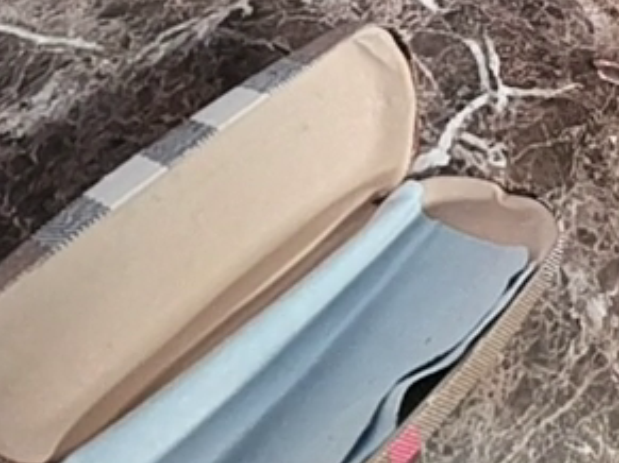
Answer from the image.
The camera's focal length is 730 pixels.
[INFO] pixel (222, 215) depth (from camera): 18 cm.
[INFO] depth of pixel (345, 417): 17 cm.
[INFO] measured depth of pixel (588, 168): 28 cm.
